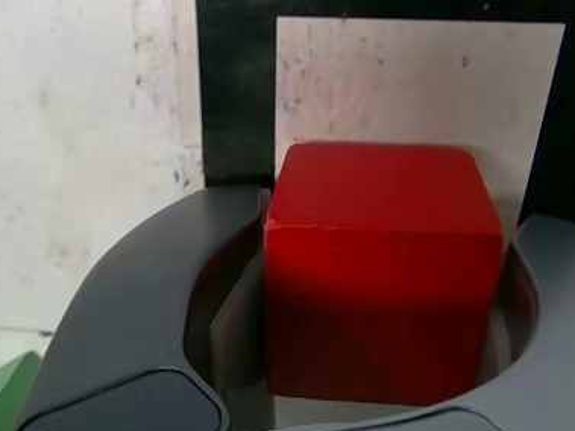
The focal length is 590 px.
**Depth reading at the point at [384, 311]?
[A] 6.7 cm
[B] 15.9 cm
[C] 24.5 cm
[D] 10.3 cm**
D

**What's the depth of the point at [316, 324] in this frame?
[A] 21.4 cm
[B] 5.2 cm
[C] 10.5 cm**
C

**In this image, which is closer: the point at [120, 43] or the point at [431, 304]?
[A] the point at [120, 43]
[B] the point at [431, 304]**
B

**So how far is the point at [317, 311] from the point at [574, 32]?
[A] 8.0 cm
[B] 2.2 cm
[C] 15.2 cm
[D] 4.2 cm**
A

**Which has more distance from the camera: the point at [317, 311] or the point at [574, 32]?
[A] the point at [317, 311]
[B] the point at [574, 32]**
B

**Is the point at [515, 62] less than 6 cm from the camera?
[A] No
[B] Yes**
A

**I'd like to know the distance between the point at [515, 62] and the point at [120, 43].
[A] 4.2 cm
[B] 8.7 cm**
B

